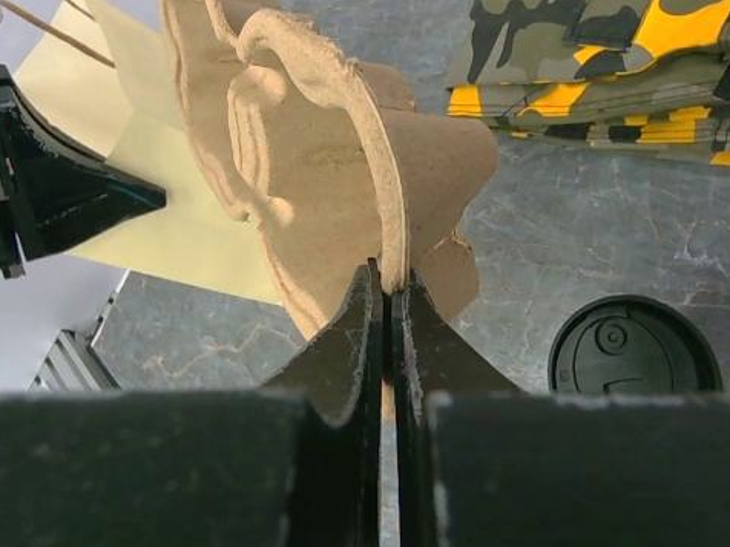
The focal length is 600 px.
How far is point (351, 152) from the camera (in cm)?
19.8
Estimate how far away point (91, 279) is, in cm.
85.6
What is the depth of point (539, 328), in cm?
45.1
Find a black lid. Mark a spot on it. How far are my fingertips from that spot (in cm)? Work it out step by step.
Where the fingertips would meet: pixel (391, 279), depth ≈ 14.9 cm
Black lid: pixel (624, 343), depth ≈ 30.9 cm
Forward = object depth - fingertip depth = 30.9 - 14.9 = 16.0 cm
Right of the fingertips ≈ 11.9 cm
Down from the fingertips ≈ 5.6 cm
Distance = √(forward² + right² + down²) = √(16.0² + 11.9² + 5.6²) = 20.7 cm
